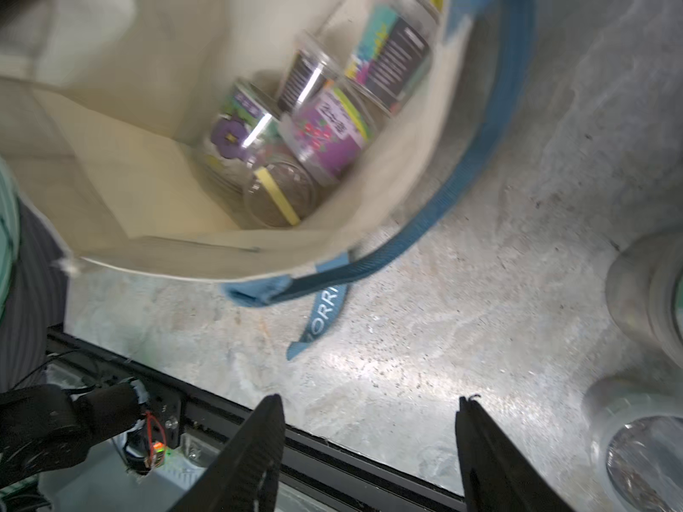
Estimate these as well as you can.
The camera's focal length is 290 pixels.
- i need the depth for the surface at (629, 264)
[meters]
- 0.176 meters
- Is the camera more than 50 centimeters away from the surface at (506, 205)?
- No
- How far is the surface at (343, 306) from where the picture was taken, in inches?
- 11.8 inches
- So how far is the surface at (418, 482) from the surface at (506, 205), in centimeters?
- 24.6 centimeters
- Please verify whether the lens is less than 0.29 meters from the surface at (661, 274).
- Yes
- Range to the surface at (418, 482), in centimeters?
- 26.1 centimeters
